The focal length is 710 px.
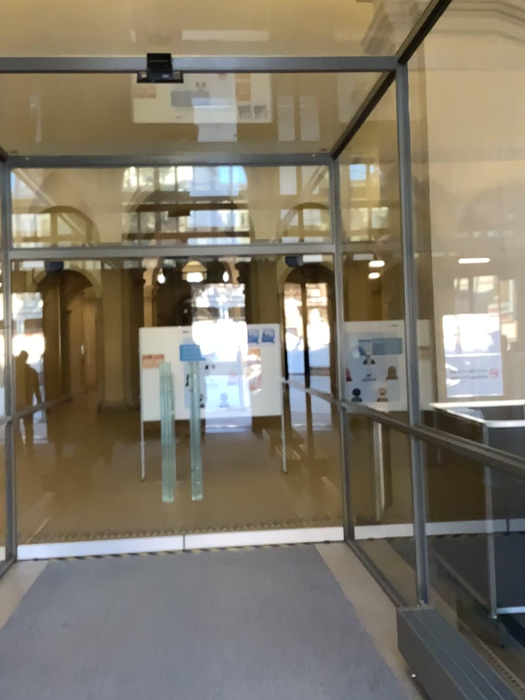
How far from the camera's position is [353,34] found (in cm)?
377

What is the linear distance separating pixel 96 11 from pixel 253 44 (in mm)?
875

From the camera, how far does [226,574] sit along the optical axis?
4.95 m

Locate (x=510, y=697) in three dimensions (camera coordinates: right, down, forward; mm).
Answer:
(906, 1270, 2681)

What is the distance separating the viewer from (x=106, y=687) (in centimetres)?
345

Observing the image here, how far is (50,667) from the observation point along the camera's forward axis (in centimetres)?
366

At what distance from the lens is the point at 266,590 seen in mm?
4624

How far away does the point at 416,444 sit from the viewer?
400 centimetres

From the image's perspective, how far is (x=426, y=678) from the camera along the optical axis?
10.1 feet

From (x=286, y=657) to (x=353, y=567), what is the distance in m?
1.41

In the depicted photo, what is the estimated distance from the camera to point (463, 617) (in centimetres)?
421

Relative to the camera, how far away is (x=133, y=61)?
3.92 metres

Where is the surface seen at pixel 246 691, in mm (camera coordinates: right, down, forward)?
(-74, 1575, 3376)

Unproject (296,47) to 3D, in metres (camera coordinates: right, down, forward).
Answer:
(0.19, -1.68, 3.91)
